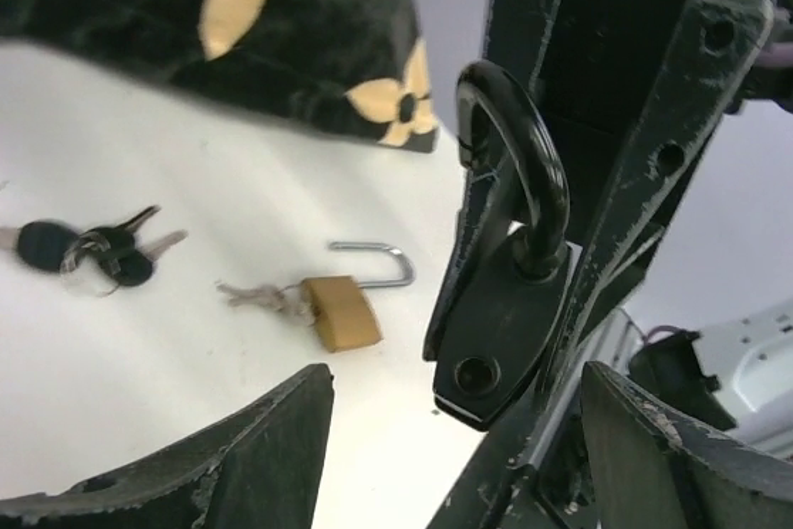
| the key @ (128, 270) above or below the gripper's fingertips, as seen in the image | above |
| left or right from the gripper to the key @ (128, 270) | left |
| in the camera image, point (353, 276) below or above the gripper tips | above |
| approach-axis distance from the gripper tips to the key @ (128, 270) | 5.2 in |
